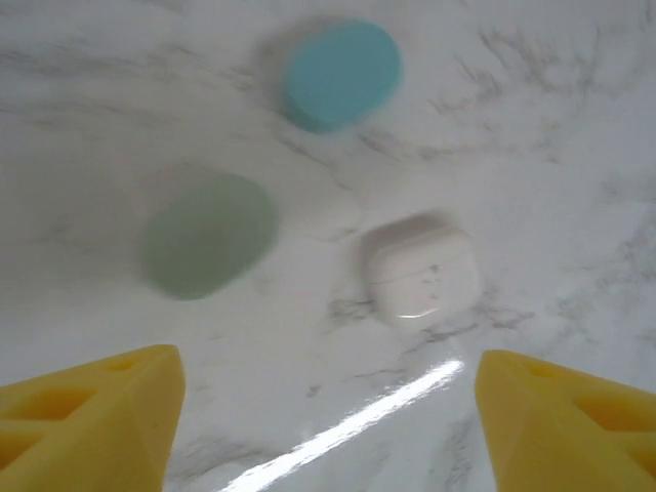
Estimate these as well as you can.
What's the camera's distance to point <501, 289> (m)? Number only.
0.227
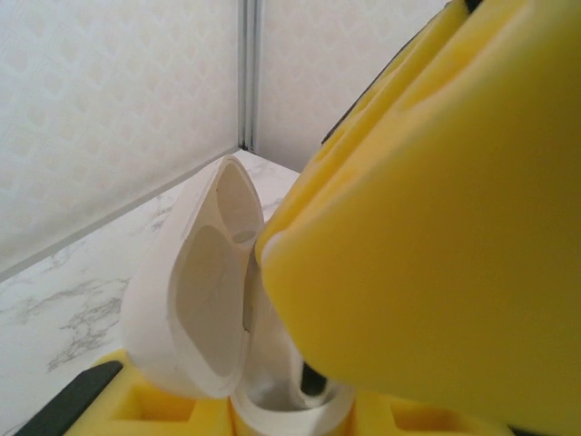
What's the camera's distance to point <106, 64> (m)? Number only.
0.519
